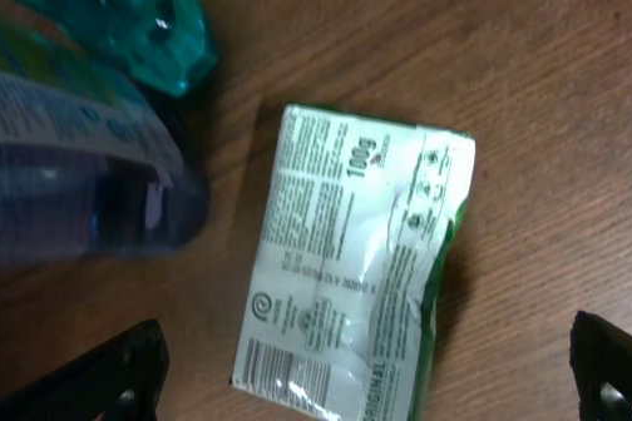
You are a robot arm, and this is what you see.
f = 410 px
End effector frame, image vertical: up or down toward the teal bottle at (128, 13)? Return JSON.
Answer: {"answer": "up"}
Along the line the hand is pointing, how far ahead of the fingertips does the teal bottle at (128, 13) lie in mm? Return JSON.
Answer: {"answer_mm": 51}
Exercise: find the lateral displacement from the fingertips to the teal bottle at (128, 13). Measure in mm. Return JSON. Count left as positive.
Answer: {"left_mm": 63}
